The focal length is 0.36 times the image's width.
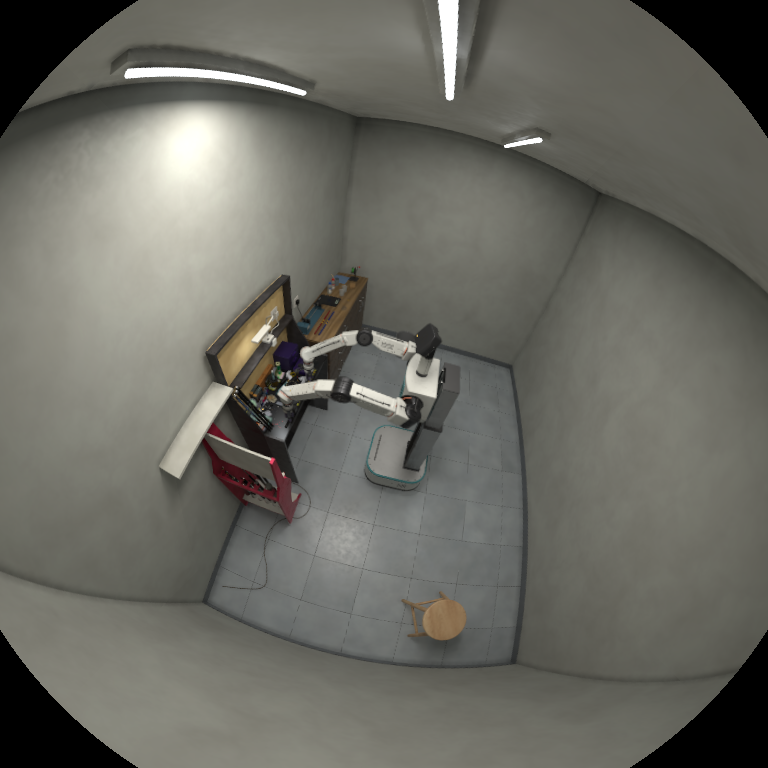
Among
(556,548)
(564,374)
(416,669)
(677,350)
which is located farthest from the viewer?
(564,374)

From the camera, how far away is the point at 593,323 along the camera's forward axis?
183.7cm

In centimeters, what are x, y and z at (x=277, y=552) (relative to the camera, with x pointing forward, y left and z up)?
(173.7, 82.3, -130.1)

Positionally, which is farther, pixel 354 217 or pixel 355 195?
pixel 354 217

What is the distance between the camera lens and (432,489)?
7.555 feet

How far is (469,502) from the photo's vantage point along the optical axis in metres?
2.25

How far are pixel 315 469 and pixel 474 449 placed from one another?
5.133ft

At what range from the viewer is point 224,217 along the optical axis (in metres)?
0.96

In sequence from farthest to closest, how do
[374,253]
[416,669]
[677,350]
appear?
[374,253] → [416,669] → [677,350]

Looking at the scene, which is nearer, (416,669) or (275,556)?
(416,669)

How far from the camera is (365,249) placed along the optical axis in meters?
2.81

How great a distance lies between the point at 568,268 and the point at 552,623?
3.28 m

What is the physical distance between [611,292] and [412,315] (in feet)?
7.49

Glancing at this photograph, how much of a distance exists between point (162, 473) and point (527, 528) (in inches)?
108.16

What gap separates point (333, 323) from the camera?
2.34 m

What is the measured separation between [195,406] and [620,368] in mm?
2657

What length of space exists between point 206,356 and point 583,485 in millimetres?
2536

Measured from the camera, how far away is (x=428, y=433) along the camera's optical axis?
1.72 m

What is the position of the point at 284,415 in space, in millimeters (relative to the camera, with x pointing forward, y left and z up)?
(1722, 655, -207)

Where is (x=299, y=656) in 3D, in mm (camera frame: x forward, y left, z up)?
(1006, 505, -1629)

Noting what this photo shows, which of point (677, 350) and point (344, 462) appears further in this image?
point (344, 462)

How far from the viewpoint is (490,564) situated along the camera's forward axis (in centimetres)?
187.2

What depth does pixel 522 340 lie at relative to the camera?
10.498 ft
